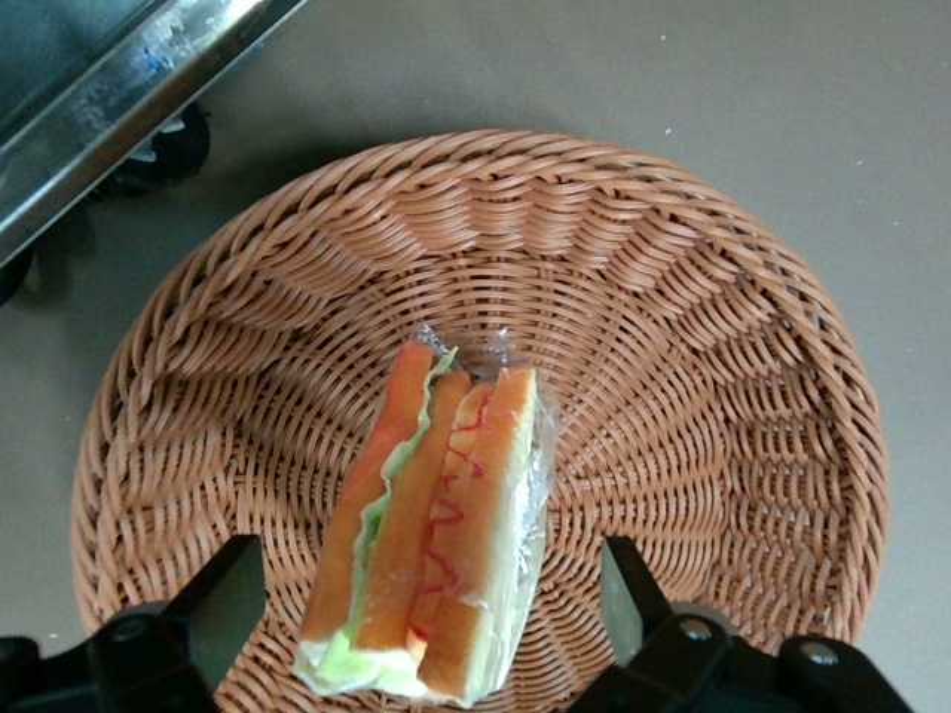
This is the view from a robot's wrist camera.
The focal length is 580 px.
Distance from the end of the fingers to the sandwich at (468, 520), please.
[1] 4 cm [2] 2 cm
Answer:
[2]
